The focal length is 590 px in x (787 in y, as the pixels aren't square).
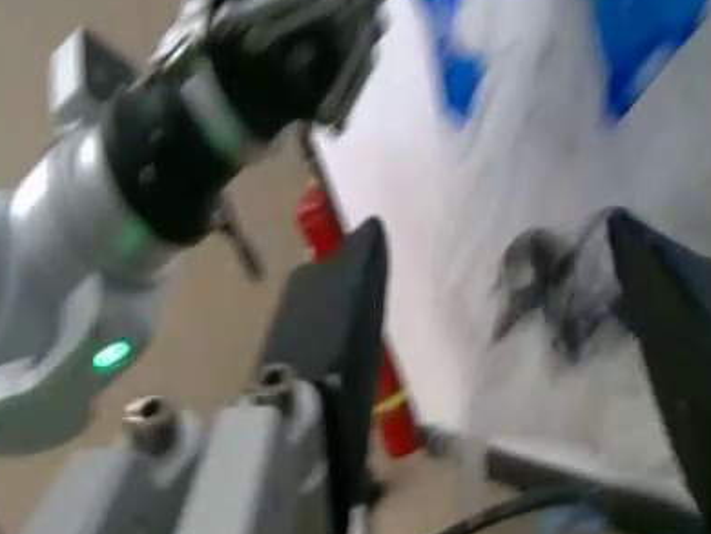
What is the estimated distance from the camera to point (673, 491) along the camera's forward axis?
578mm

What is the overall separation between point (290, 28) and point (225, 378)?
223.4cm

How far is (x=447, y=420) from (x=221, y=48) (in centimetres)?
81.8

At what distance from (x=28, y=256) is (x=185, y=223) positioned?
81 millimetres

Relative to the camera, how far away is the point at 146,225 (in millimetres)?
300

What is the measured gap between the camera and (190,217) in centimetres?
30.3

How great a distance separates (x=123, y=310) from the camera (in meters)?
0.329

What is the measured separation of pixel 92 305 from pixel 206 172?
0.266 ft

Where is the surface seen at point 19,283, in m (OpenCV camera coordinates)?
(-0.167, 0.006, 0.321)

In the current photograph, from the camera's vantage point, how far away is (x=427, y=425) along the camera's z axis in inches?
43.01

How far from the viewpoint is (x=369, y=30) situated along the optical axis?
270mm

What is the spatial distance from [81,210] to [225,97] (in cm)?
8.5

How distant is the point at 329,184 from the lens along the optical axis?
1074mm

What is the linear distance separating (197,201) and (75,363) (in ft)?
0.298

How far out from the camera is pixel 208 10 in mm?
268

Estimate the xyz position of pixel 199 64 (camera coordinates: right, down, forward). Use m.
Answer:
(-0.068, -0.068, 0.273)

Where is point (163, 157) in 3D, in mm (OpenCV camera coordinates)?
(-87, -38, 287)

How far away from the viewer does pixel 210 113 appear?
0.914ft
